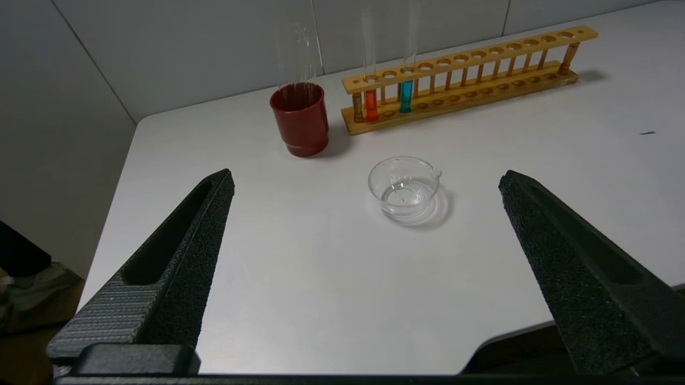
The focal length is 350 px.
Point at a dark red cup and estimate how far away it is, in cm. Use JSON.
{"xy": [291, 115], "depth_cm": 48.3}
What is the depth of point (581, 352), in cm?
7.9
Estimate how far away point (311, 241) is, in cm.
42.9
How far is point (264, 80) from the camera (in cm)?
70.3
